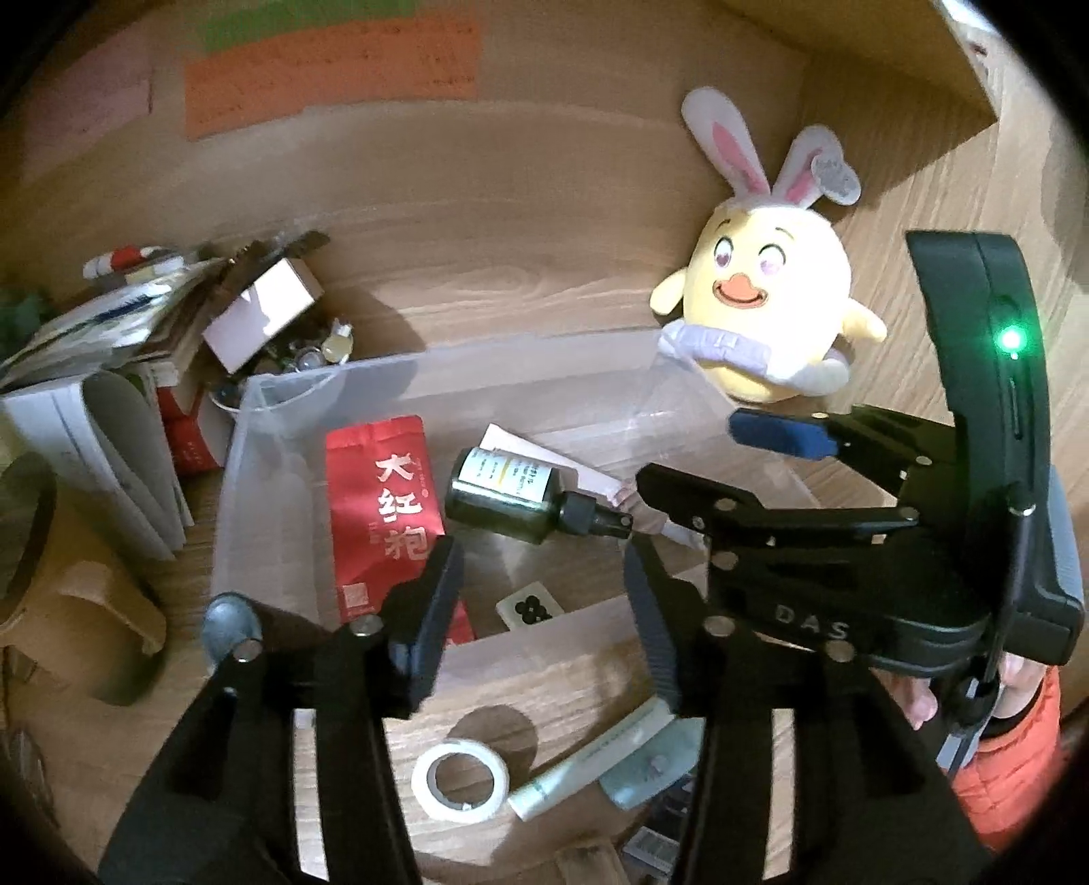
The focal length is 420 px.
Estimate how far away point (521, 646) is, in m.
0.118
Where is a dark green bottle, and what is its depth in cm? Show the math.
Pixel: (501, 493)
Opposite edges: (450, 477), (631, 531)
Size in pixels = sqrt((631 - 450)^2 + (531 - 477)^2) = 189 px
True size: about 9.5 cm
Distance = focal length * true size / size in pixels = 420 * 9.5 / 189 = 21.1 cm
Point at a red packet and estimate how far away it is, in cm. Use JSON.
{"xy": [383, 502], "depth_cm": 19.2}
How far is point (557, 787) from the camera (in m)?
0.126
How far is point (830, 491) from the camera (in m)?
0.281
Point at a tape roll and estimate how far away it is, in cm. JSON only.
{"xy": [482, 751], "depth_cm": 12.7}
